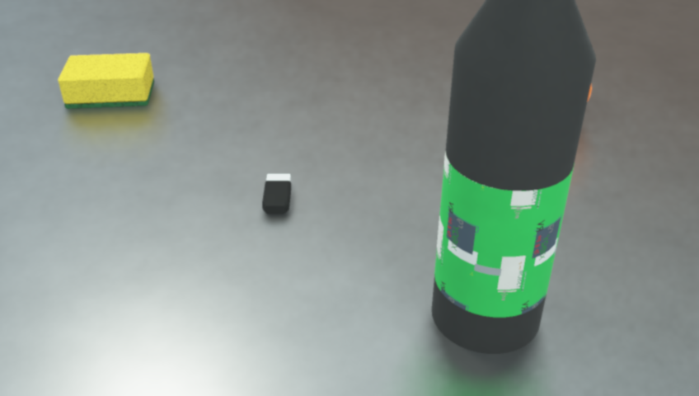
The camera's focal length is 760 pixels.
Operator: What's the depth of pixel (x=635, y=333) in this frame? Reply in plain English.
Robot: Its depth is about 599 millimetres.
Operator: Guess how far the plug @ (x=277, y=194) is from the lens. Reply in plain English.
Robot: Looks like 727 millimetres.
Operator: Please compare the sponge @ (x=106, y=81) and pixel (x=508, y=314) and say which is nearer to the camera. Reply in plain English.
Robot: Pixel (x=508, y=314) is the nearer one.
Operator: Is it the case that pixel (x=483, y=117) lies farther from the camera than pixel (x=421, y=250)?
Robot: no
Operator: Pixel (x=543, y=88) and pixel (x=358, y=271): which one is nearer to the camera? Reply in plain English.
Robot: Looks like pixel (x=543, y=88).
Operator: Could you check if pixel (x=269, y=195) is closer to the camera than 500 millimetres?
Robot: no
